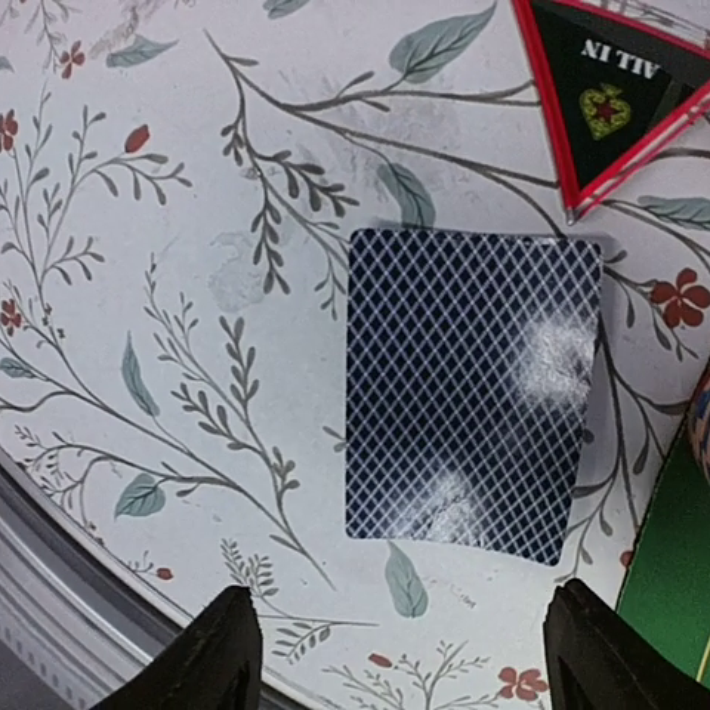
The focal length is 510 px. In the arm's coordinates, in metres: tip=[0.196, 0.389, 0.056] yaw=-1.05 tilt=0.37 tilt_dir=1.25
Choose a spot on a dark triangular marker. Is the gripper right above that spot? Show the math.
Dark triangular marker: pixel (624, 85)
Spot straight below the gripper: (438, 519)
Error right in the picture ≈ 0.047 m
Error up in the picture ≈ 0.112 m
Picture right, in the arm's axes = (cos(yaw), sin(yaw)) = (cos(-1.05), sin(-1.05)) = (0.498, -0.867)
Picture up, in the arm's axes = (-sin(yaw), cos(yaw)) = (0.867, 0.498)
Move = error right × picture right + error up × picture up = 0.047 × (0.498, -0.867) + 0.112 × (0.867, 0.498) = (0.121, 0.015) m
Goal = tip + move = (0.196, 0.389) + (0.121, 0.015) = (0.317, 0.404) m
Distance to move = √(0.121² + 0.015²) = 0.122 m
Lined up (within 0.02 m)? 0.122 ≥ 0.02, so no
